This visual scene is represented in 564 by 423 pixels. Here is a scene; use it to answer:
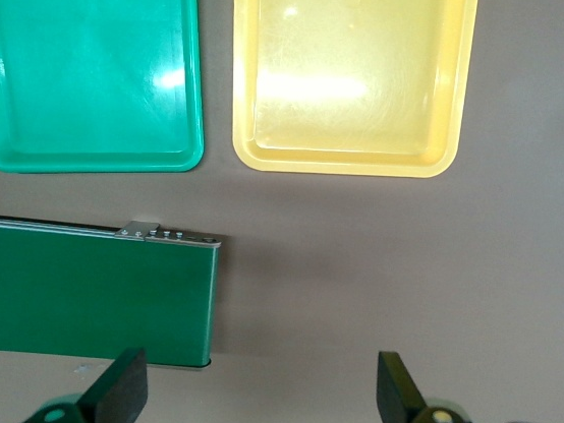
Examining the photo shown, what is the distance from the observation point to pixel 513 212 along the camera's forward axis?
505mm

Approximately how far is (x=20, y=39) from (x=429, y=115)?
48.2cm

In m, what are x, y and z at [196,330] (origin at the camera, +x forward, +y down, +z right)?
(0.463, 0.141, -0.100)

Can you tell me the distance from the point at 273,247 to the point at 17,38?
0.381 m

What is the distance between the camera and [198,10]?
0.449 meters

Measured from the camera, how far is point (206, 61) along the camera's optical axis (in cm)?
46.1

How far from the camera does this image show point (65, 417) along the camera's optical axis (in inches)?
4.16

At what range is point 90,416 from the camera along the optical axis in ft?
0.371

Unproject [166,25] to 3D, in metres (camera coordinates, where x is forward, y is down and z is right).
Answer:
(0.452, -0.211, -0.131)

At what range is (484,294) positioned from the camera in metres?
0.528

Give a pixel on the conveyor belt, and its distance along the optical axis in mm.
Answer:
(86, 291), 444 mm

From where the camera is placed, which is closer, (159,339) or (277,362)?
(159,339)

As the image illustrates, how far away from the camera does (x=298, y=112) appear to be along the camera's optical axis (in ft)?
1.556

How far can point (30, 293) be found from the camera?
0.443m

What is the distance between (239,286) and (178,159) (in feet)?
0.593

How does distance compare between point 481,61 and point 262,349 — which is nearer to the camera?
point 481,61

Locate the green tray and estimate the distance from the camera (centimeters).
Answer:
[80, 68], 46.1 centimeters

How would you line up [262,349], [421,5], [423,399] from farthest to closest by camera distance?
1. [262,349]
2. [421,5]
3. [423,399]

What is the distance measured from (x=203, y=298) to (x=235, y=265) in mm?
73
